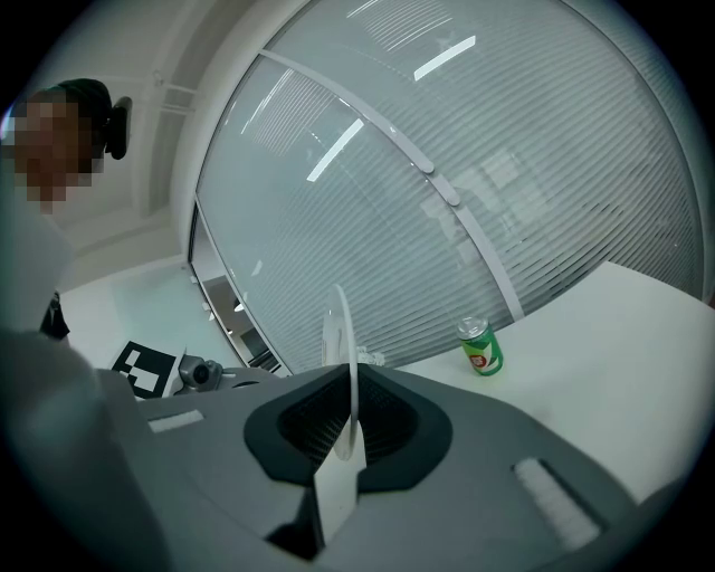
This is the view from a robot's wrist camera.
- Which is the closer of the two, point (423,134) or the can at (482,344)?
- The can at (482,344).
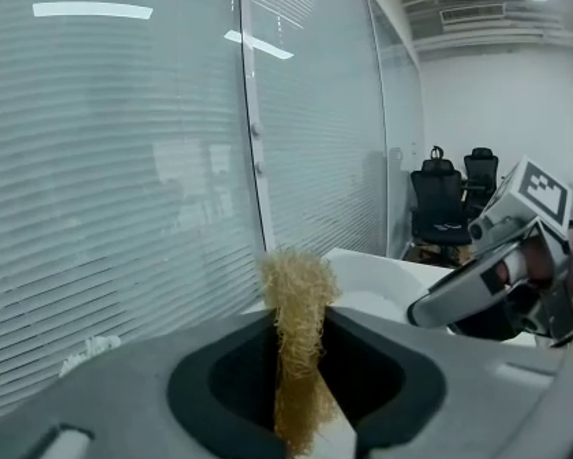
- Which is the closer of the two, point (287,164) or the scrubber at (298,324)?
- The scrubber at (298,324).
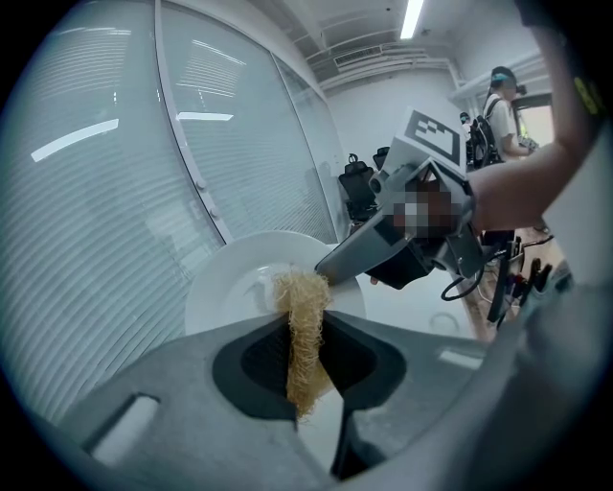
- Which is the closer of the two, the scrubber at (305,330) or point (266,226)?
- The scrubber at (305,330).
